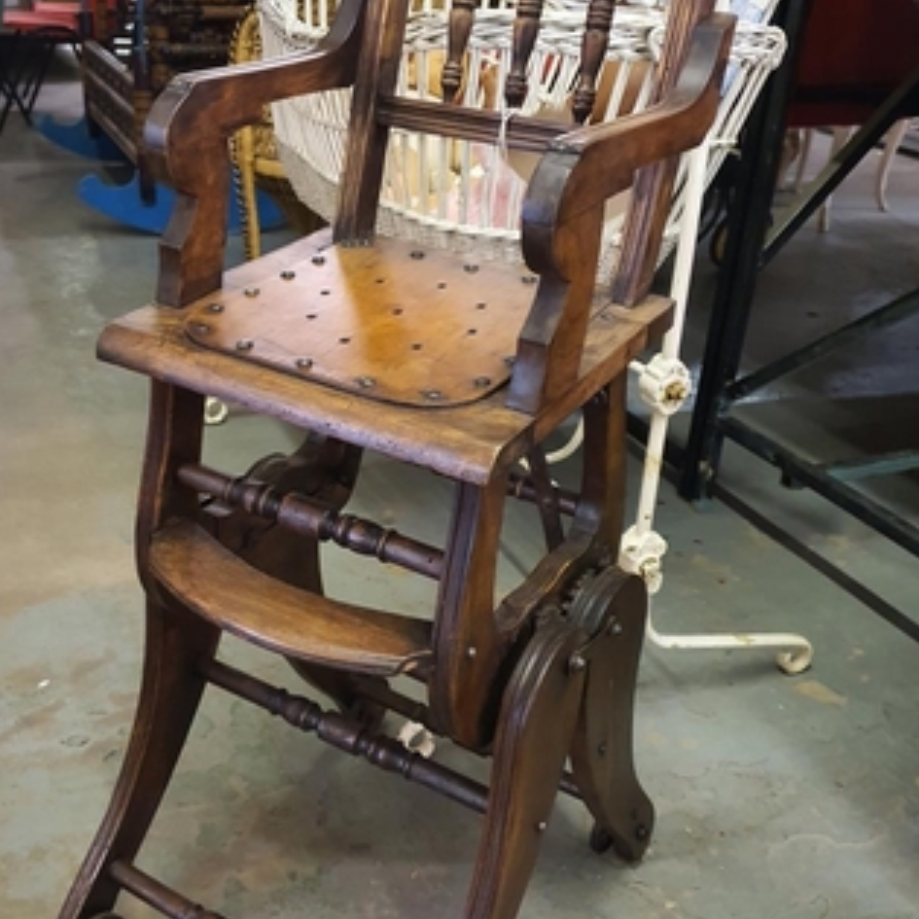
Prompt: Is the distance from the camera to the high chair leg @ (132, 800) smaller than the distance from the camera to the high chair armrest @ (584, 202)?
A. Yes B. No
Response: B

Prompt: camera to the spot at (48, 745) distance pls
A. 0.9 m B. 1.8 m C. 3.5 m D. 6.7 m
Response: B

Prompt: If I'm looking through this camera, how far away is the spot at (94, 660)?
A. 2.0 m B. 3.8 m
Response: A

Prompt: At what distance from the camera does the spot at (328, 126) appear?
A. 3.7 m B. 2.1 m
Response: B

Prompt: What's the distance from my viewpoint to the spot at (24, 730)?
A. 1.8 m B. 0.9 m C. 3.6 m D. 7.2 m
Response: A

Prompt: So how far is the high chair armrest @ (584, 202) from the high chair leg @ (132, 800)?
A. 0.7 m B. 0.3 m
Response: A

